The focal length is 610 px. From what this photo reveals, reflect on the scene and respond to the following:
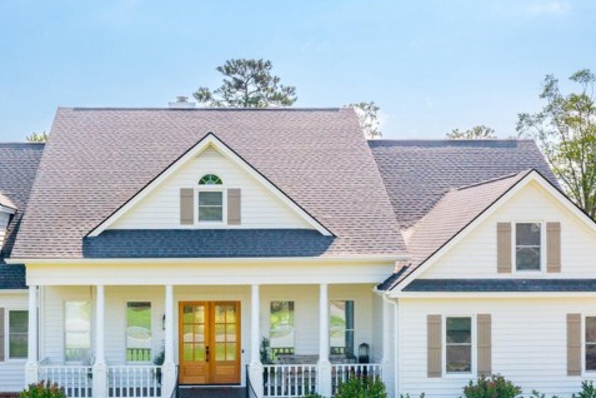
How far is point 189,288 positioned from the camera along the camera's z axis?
1785cm

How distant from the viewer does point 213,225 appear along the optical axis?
17251mm

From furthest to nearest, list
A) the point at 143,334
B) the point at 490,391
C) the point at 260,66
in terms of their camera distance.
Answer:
1. the point at 260,66
2. the point at 143,334
3. the point at 490,391

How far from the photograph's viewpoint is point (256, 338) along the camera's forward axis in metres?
16.1

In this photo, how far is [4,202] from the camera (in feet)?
59.4

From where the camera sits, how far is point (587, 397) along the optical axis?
1550 cm

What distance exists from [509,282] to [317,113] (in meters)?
10.3

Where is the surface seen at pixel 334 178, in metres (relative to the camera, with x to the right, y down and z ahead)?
(1.12, -0.63, 20.05)

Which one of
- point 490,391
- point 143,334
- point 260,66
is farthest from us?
point 260,66

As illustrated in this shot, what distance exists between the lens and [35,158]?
21343mm

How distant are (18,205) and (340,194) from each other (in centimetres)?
1047

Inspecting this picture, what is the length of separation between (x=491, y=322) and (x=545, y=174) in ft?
26.2

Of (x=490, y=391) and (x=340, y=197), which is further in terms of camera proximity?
(x=340, y=197)

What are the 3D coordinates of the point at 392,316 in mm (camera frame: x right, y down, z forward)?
(2458, 3086, 16238)

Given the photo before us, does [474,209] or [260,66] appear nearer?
[474,209]

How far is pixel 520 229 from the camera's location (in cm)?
1653

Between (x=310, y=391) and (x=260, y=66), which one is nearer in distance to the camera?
(x=310, y=391)

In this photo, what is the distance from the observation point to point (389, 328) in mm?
16452

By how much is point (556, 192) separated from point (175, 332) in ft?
36.0

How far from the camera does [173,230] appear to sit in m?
17.0

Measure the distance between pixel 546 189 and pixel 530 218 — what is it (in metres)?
0.81

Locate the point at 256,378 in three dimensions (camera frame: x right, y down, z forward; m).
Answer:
(-1.09, 4.72, 15.76)

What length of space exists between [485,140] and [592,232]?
27.5 feet
